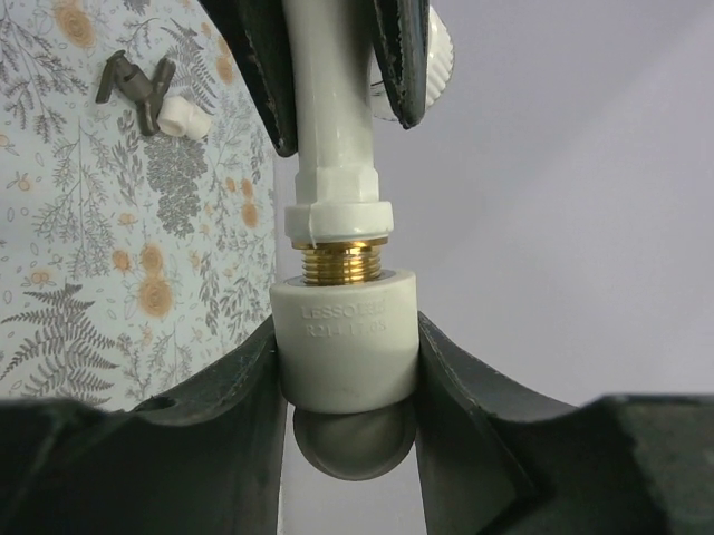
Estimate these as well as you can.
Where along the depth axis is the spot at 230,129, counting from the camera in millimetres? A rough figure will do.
~635 mm
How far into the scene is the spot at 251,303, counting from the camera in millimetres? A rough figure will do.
~630 mm
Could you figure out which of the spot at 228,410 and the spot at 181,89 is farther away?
The spot at 181,89
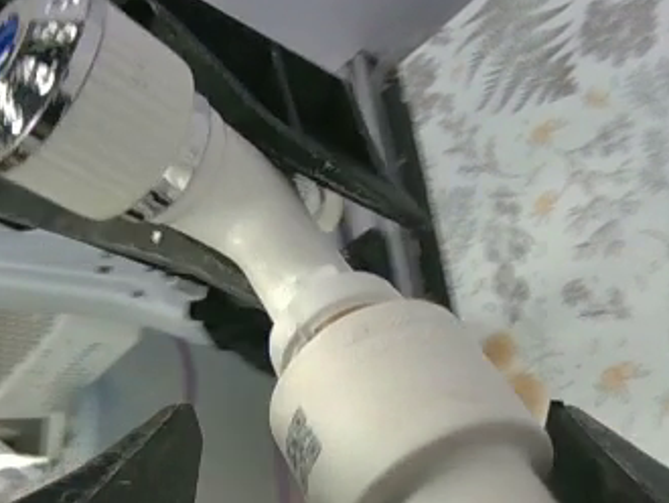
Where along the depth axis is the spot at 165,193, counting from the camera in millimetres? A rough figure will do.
~156 mm
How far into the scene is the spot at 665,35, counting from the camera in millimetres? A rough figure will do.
~506 mm
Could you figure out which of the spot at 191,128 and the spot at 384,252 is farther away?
The spot at 384,252
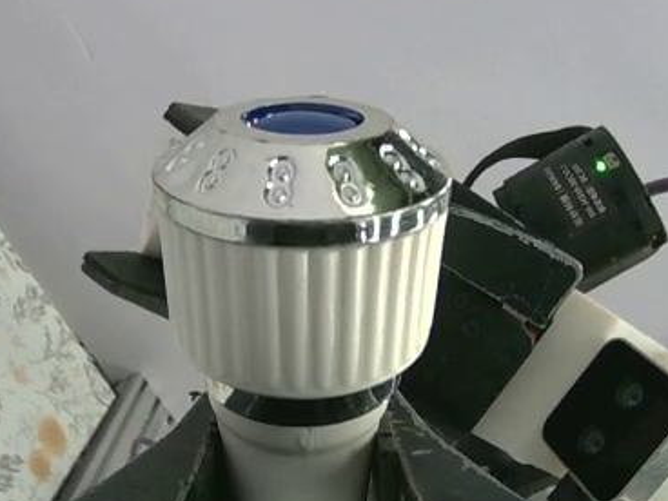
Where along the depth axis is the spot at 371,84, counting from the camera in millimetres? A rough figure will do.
~757 mm
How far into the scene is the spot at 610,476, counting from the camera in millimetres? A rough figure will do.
~201 mm
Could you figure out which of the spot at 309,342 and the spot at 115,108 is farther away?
The spot at 115,108
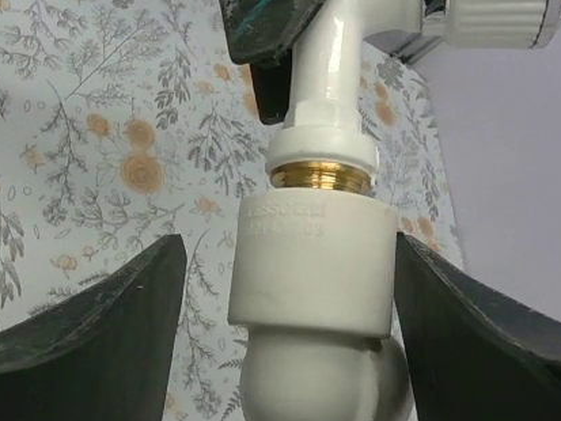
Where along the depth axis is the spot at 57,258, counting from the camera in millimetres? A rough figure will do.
~400 mm
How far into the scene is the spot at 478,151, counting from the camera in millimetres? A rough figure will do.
~763 mm
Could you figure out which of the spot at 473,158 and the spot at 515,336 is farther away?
The spot at 473,158
